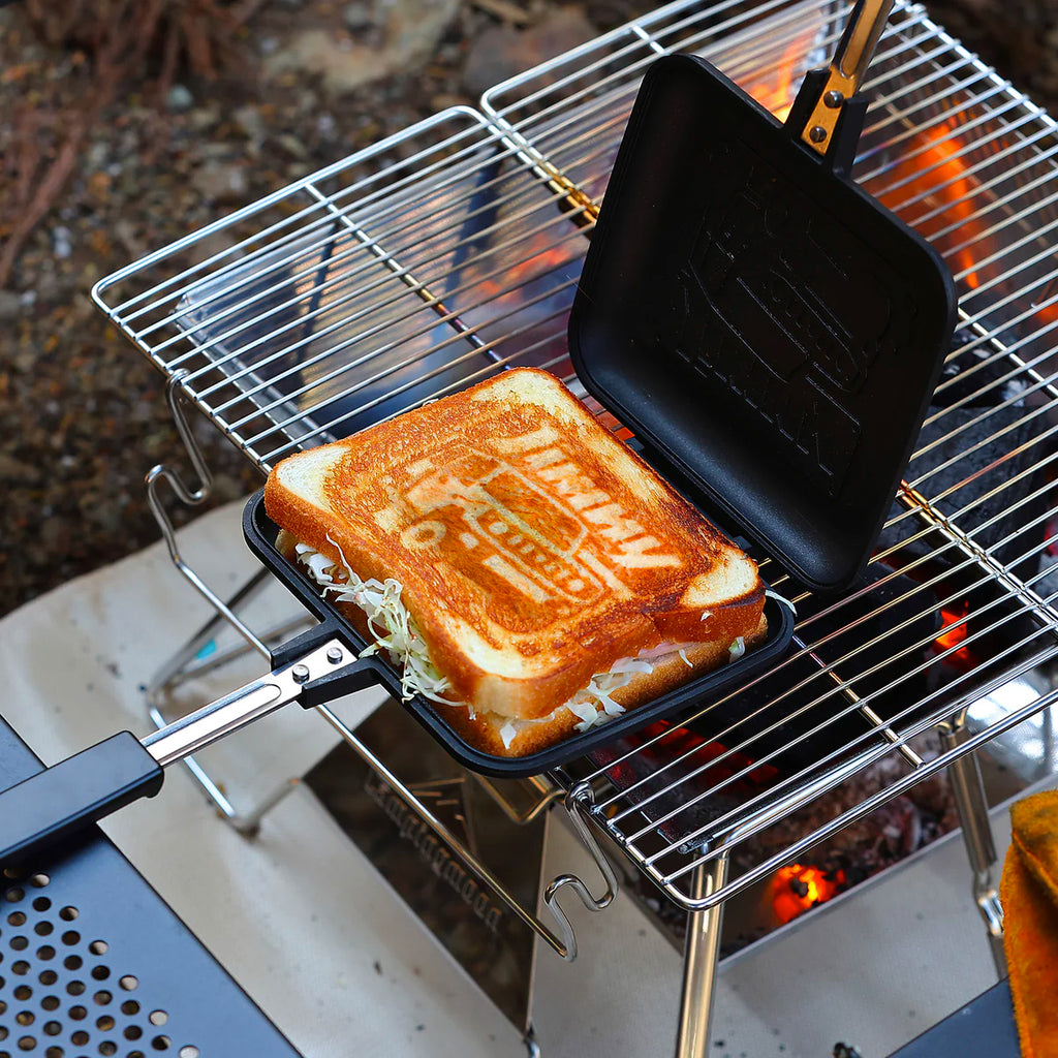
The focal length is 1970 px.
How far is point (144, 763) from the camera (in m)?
0.501
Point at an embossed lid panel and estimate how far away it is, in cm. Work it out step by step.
Location: (759, 321)
Edge pixels: (654, 68), (862, 567)
Span in pixels = √((862 - 654)² + (567 - 68)²) = 541 px
Actual span ≈ 15.9 cm
Distance from the camera = focal length · actual span / span in pixels = 1970 · 15.9 / 541 = 57.9 cm
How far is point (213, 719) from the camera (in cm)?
50.9
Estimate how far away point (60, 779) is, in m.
0.499
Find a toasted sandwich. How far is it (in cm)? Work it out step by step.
Location: (515, 563)
Edge pixels: (273, 470), (751, 648)
Span in pixels = √((751 - 273)² + (648 - 470)²) = 510 px
Actual span ≈ 14.7 cm
Distance from the camera = focal length · actual span / span in pixels = 1970 · 14.7 / 510 = 56.8 cm
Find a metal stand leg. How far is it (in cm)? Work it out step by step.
Location: (976, 836)
Edge pixels: (956, 717), (1004, 975)
Span in pixels = √((1004 - 956)² + (975 - 717)²) = 262 px
Actual span ≈ 9.5 cm
Distance from the camera = focal length · actual span / span in pixels = 1970 · 9.5 / 262 = 71.4 cm
